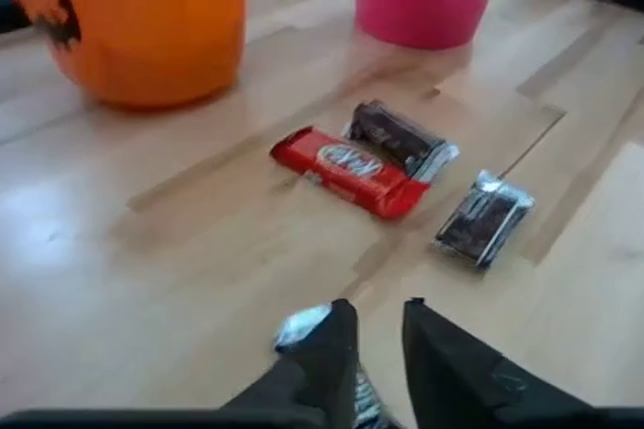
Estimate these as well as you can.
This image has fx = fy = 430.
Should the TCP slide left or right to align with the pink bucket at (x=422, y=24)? right
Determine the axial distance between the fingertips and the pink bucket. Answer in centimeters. roughly 29.2 cm
